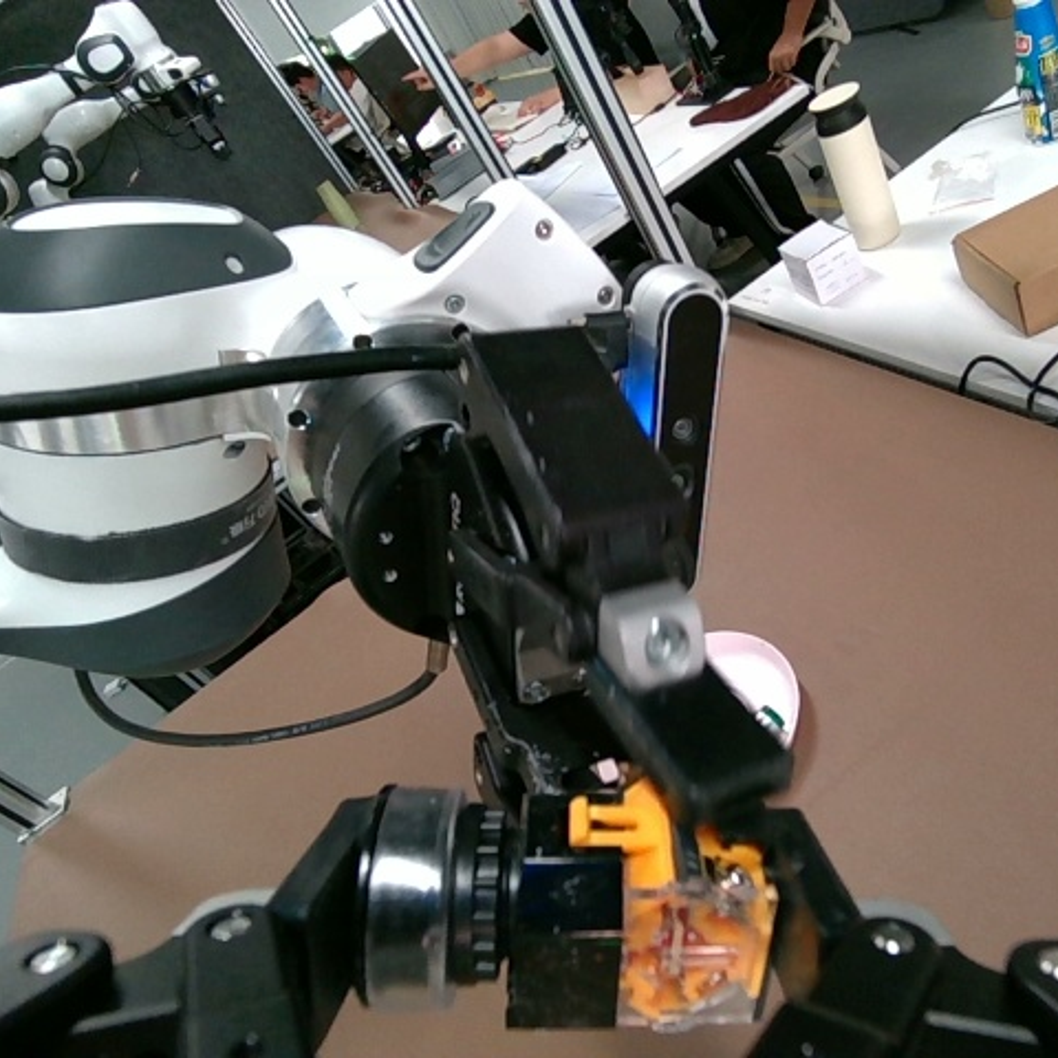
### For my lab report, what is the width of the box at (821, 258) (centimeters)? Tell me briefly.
I'd put it at 9.5 centimeters.

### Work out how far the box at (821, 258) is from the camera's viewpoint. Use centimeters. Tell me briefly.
The box at (821, 258) sits about 112.8 centimeters away.

